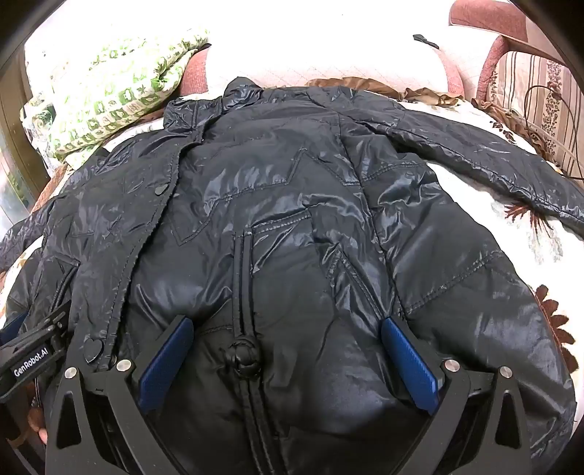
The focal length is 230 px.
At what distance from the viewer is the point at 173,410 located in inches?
2.75

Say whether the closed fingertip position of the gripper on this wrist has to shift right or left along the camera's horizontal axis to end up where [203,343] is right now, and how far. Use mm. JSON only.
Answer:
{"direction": "left", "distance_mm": 42}

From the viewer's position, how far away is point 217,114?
0.322 meters

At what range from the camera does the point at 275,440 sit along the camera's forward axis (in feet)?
0.201

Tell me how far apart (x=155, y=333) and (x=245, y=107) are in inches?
13.72

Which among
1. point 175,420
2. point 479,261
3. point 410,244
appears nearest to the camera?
point 175,420

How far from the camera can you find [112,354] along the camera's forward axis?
0.082 metres

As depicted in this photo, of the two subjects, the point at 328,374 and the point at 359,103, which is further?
the point at 359,103

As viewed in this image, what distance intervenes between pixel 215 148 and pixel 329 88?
0.221 meters

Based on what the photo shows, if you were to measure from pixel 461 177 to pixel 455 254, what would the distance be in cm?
13.9

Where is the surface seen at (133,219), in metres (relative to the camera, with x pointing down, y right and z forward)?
(-0.027, -0.131, 0.157)

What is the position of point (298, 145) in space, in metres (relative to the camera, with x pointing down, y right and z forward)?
(-0.095, 0.009, 0.186)

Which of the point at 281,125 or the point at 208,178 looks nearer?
the point at 208,178

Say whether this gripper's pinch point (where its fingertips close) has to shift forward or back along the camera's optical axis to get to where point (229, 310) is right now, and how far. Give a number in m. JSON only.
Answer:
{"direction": "back", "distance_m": 0.023}

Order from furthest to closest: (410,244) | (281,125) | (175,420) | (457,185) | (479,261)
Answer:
(281,125) > (457,185) > (410,244) > (479,261) > (175,420)

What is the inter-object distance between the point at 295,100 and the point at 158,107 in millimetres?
370

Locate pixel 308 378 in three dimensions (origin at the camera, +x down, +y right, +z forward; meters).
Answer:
(0.048, 0.008, 0.076)

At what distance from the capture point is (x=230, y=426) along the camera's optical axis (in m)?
0.066

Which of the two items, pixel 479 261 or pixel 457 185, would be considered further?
pixel 457 185

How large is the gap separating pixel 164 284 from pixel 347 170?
0.506 feet

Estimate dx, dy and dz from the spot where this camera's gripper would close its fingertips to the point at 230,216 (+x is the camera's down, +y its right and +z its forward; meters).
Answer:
(-0.061, -0.041, 0.022)

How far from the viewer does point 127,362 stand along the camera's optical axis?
2.40 inches

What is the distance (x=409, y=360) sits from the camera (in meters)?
0.073

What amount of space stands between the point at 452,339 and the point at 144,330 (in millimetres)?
156

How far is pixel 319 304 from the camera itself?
0.097 metres

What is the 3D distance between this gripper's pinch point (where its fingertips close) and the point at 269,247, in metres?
0.041

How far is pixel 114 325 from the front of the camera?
0.300 ft
